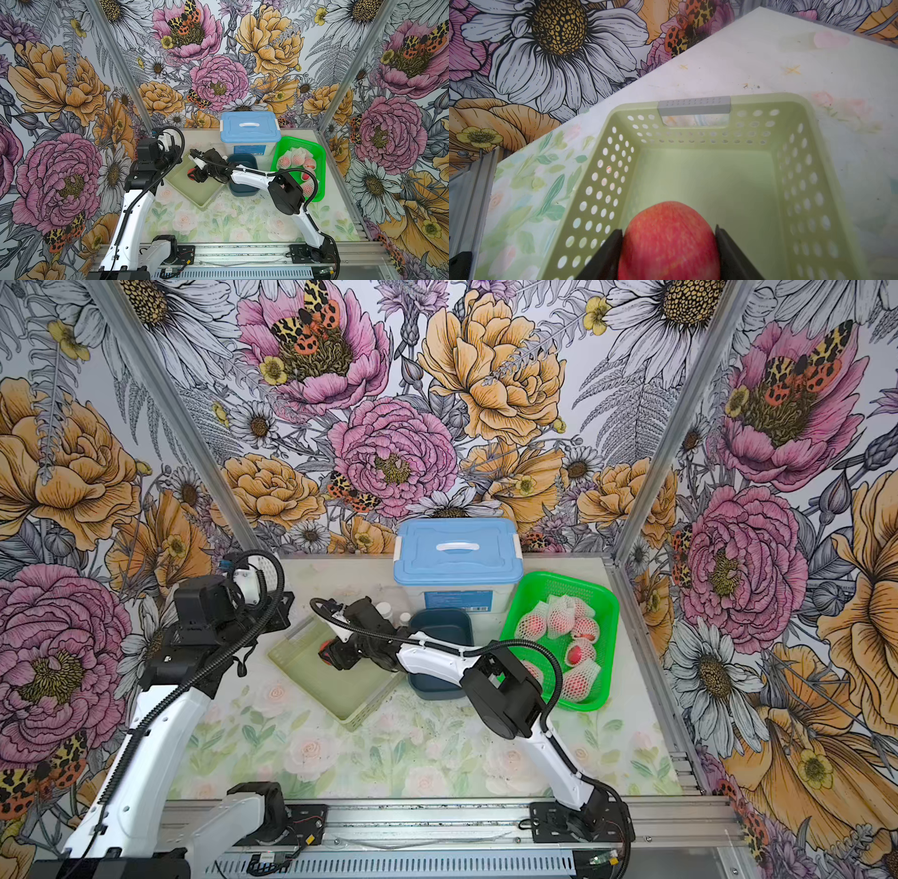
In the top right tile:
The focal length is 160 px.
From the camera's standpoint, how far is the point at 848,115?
0.207 metres

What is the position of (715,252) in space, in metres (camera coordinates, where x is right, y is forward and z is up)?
(0.023, 0.079, -0.050)

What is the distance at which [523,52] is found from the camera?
0.916 ft

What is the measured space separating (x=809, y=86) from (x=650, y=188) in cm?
28.3

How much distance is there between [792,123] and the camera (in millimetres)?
151

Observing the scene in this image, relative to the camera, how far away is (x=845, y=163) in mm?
181

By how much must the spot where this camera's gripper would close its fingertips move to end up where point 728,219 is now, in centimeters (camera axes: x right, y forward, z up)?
(6.7, 8.4, -2.7)

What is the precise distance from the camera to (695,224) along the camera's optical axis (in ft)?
0.266

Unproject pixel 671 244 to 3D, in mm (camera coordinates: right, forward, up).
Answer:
(1, 72, -42)

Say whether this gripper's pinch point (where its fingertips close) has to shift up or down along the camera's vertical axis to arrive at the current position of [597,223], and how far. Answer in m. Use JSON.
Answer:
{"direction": "down", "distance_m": 0.032}

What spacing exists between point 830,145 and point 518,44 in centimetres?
49.3

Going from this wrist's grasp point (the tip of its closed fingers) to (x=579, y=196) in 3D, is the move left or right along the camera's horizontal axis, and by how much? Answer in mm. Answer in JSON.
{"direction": "left", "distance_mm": 91}

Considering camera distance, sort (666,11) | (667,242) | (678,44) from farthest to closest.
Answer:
(678,44), (666,11), (667,242)

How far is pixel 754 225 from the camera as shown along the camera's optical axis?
170 mm

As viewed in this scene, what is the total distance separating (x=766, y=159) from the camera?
20.0 centimetres

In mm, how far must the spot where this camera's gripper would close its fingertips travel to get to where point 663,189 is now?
119

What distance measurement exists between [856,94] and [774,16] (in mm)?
244

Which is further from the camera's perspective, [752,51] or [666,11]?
[666,11]

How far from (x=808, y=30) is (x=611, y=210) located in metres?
0.455

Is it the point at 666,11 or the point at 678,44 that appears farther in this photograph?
the point at 678,44

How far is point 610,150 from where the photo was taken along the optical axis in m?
0.200

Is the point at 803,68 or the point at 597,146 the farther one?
the point at 803,68

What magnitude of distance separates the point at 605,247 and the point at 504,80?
384 millimetres

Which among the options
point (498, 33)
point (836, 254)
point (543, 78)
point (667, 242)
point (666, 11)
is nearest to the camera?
point (667, 242)

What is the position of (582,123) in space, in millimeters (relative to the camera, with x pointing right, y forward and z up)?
(-187, 338, 45)

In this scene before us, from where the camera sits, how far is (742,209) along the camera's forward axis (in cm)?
18.0

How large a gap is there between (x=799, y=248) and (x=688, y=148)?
0.148 meters
